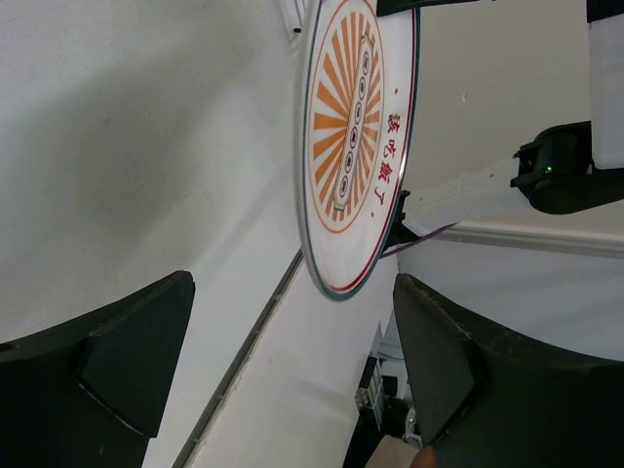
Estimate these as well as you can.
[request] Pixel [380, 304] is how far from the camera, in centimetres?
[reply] Roughly 106.9 cm from the viewpoint.
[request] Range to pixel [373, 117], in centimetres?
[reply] Approximately 22.2 cm.
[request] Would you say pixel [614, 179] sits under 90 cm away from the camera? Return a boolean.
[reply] True
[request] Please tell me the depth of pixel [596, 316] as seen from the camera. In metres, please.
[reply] That's 1.084 m.
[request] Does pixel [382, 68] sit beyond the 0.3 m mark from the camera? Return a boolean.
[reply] False
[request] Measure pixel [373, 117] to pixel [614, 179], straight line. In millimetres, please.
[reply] I'd say 342 mm.
